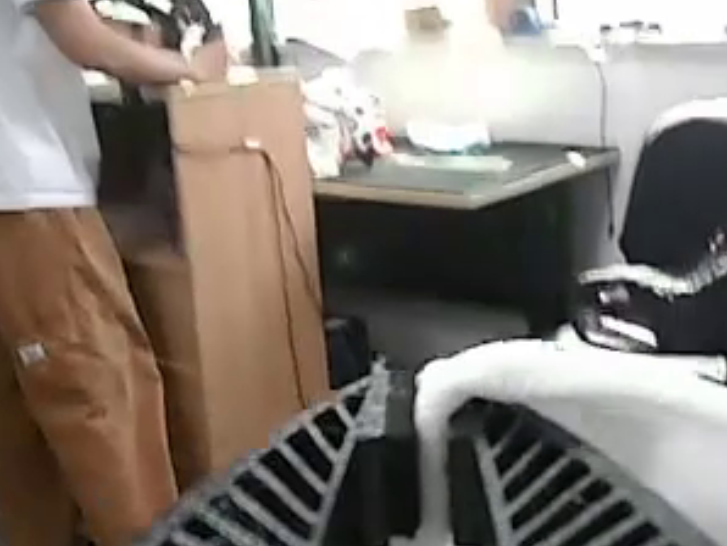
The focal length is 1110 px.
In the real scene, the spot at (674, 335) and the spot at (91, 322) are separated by 1.0 metres, point to point.
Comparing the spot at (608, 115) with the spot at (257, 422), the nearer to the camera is the spot at (257, 422).
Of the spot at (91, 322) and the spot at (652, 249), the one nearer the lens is the spot at (91, 322).
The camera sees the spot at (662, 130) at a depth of 2.2 metres.
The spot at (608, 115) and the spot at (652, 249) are 0.4 metres apart.
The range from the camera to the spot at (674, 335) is 2.1 metres.
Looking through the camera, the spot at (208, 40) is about 2.0 metres away.
